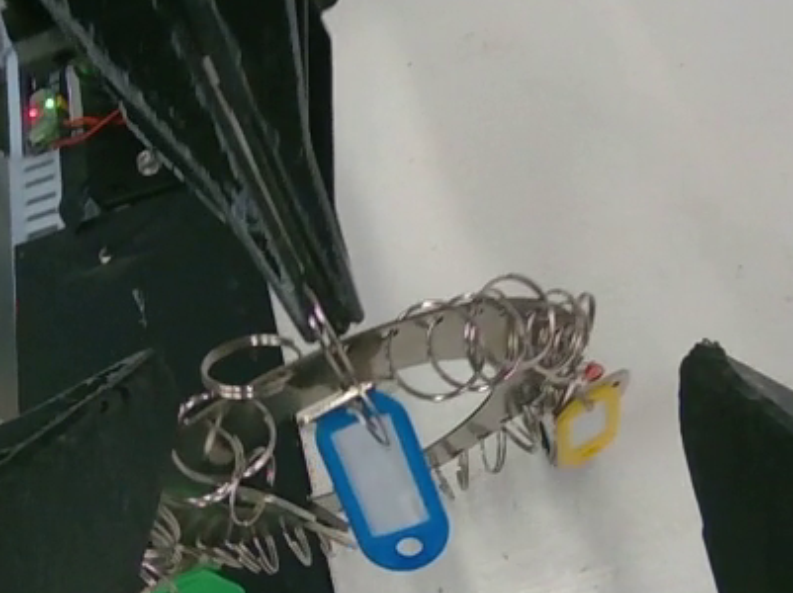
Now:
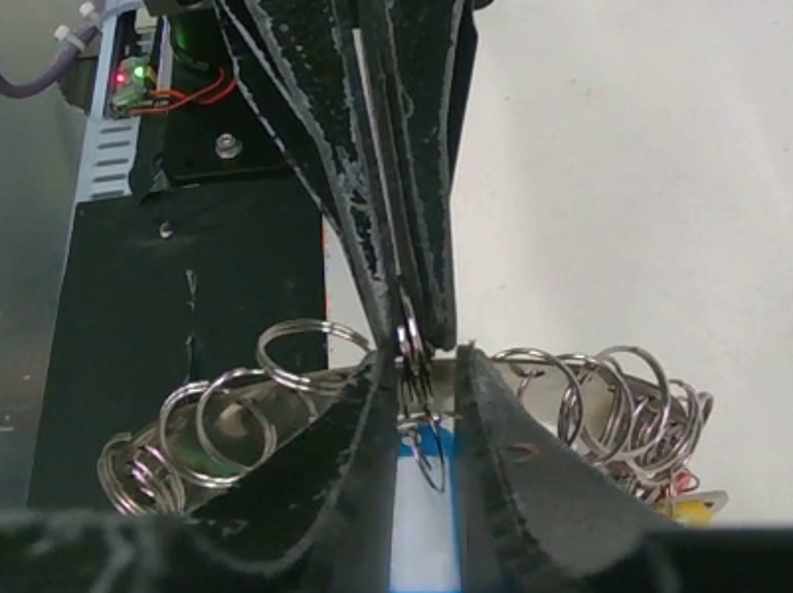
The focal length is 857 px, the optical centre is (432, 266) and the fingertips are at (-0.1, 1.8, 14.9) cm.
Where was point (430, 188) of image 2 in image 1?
[310, 199]
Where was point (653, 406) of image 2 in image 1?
[542, 316]
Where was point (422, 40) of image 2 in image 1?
[273, 81]
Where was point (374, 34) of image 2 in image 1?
[231, 85]
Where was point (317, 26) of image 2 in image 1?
[182, 90]
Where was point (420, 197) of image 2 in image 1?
[304, 208]
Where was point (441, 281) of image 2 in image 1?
[337, 272]
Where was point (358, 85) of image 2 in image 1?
[230, 130]
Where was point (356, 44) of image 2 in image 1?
[219, 96]
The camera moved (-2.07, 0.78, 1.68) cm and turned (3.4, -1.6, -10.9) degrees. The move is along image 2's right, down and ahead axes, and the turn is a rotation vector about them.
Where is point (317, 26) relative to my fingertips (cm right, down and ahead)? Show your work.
Same point in image 1: (182, 90)
Lens distortion: small
Without the rotation = (182, 90) rotated by (-3.4, 1.6, 10.9) degrees = (243, 102)
Parallax in y = 102 - 26 = 76 px
Pixels from centre = 102 - 266 = -164 px
Depth = (focal length * move down - pixels from centre * move ahead) / parallax = (857 * 0.78 - (-164) * 1.68) / 76 = (668.46 - (-275.52)) / 76 = 943.98 / 76 = 12.4 cm
Right of the camera = (x - centre x) * depth / focal length = (317 - 432) * 12.4 / 857 = -1.7 cm
Down from the camera = (y - centre y) * depth / focal length = (26 - 266) * 12.4 / 857 = -3.5 cm
From the fingertips = (right, down, depth) - fingertips = (-1.7, -3.5, 12.4) - (-0.1, 1.8, 14.9) = (-1.6, -5.3, -2.5) cm
Would the fingertips close on that exact spot? no
